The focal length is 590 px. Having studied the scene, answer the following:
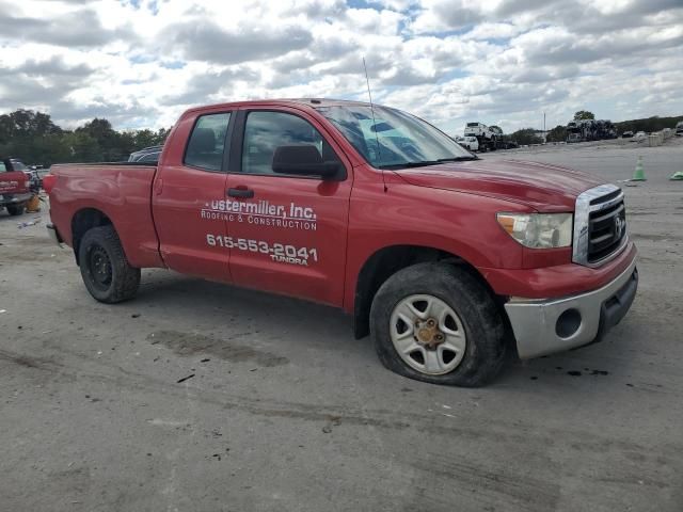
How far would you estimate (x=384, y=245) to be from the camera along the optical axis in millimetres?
3738

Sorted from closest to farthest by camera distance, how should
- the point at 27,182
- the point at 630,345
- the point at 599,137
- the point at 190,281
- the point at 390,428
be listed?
1. the point at 390,428
2. the point at 630,345
3. the point at 190,281
4. the point at 27,182
5. the point at 599,137

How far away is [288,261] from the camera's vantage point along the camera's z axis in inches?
168

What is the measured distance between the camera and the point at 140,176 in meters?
5.27

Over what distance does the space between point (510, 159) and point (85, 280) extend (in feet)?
14.1

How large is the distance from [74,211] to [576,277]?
4853mm

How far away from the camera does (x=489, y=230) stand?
10.9 ft

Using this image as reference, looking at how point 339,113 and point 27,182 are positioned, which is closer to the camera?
point 339,113

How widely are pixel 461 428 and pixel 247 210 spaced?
222cm

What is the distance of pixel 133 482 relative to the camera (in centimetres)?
280

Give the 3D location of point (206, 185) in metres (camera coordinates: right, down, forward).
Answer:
(-1.07, -0.56, 4.70)

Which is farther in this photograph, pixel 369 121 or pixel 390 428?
pixel 369 121

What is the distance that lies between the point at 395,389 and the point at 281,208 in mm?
1489

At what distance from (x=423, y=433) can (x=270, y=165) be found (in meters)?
2.26

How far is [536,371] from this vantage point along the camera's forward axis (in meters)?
3.86

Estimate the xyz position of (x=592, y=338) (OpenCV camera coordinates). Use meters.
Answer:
(1.45, 0.48, 3.42)

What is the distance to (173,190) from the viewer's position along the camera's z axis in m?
4.94

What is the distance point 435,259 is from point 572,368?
3.75 ft

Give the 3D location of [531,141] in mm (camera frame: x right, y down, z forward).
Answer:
(21026, -12663, 65375)

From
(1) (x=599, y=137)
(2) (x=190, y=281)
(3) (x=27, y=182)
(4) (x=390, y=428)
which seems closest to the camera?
(4) (x=390, y=428)

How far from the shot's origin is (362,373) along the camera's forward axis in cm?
395

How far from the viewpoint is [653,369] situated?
3756mm

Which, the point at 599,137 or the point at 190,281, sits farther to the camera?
the point at 599,137
